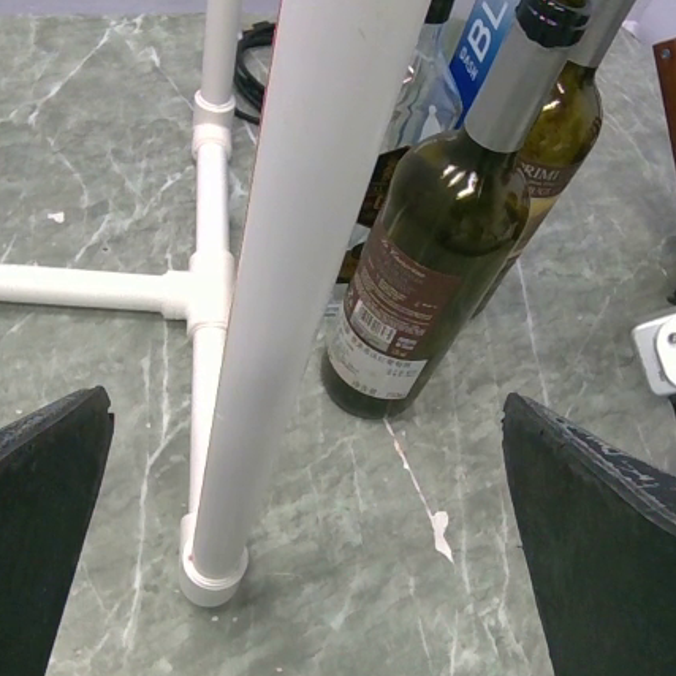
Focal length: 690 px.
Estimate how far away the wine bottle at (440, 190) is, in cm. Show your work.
True size ≈ 6.9 cm
Endpoints: (394, 171), (523, 224)
Size in the image = √((523 − 394)² + (224 − 171)²) = 139 px
Depth = focal length × true size / size in the image = 690 × 6.9 / 139 = 34.3 cm
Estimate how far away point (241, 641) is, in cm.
37.3
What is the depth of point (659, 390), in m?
0.360
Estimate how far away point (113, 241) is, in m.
0.514
